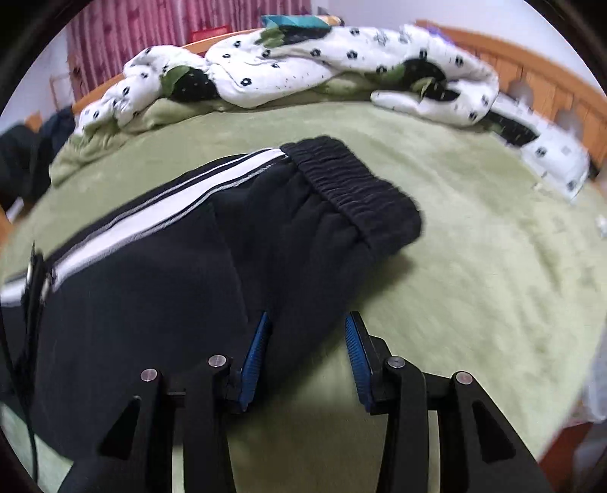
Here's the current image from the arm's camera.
direct distance the pants at pixel (159, 273)–the spot at pixel (277, 344) (centimetres): 11.6
which farther the spot at pixel (208, 223) or the white floral quilt at pixel (303, 64): white floral quilt at pixel (303, 64)
measured depth of the spot at pixel (211, 137) (centimetres): 37.5
pixel of the elastic waistband: (356, 186)
